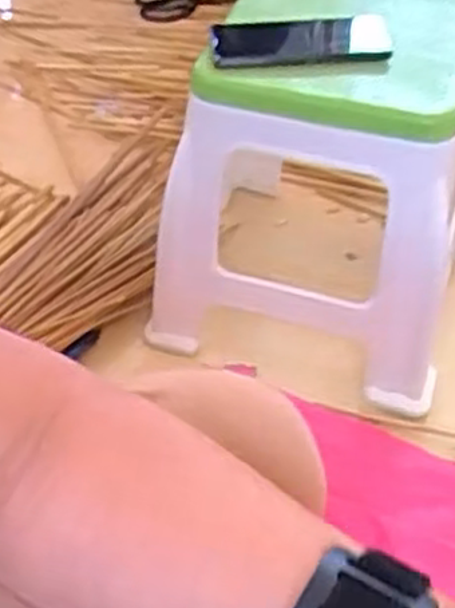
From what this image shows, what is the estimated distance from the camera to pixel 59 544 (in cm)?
29.9

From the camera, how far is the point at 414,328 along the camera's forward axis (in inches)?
37.20

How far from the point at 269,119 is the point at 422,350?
0.30 m

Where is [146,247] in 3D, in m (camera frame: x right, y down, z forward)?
(-0.094, -0.066, 1.052)

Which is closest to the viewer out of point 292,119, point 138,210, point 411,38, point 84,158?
point 292,119

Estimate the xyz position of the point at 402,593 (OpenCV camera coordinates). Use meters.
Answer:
(0.051, 0.086, 0.278)

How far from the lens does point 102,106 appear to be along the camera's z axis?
4.437 ft

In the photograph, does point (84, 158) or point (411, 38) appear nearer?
point (411, 38)

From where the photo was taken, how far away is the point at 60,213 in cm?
114.2

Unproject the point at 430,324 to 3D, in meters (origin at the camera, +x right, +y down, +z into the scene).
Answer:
(0.202, 0.021, 0.944)

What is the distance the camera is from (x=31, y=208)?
1.18 metres

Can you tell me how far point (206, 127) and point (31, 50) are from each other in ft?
2.43

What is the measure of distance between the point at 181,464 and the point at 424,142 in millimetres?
553

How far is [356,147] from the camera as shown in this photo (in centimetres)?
81.0

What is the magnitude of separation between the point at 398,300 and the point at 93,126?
592 millimetres

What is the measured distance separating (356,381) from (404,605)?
0.72 meters

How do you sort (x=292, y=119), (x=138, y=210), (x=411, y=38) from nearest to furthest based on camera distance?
(x=292, y=119)
(x=411, y=38)
(x=138, y=210)

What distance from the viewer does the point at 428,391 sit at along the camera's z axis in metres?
0.98

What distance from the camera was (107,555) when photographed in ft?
0.96

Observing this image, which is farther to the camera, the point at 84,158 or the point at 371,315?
the point at 84,158

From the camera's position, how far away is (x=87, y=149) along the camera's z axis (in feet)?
4.17

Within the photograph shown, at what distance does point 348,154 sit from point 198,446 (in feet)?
1.76

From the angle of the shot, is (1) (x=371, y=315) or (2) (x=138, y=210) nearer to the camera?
(1) (x=371, y=315)
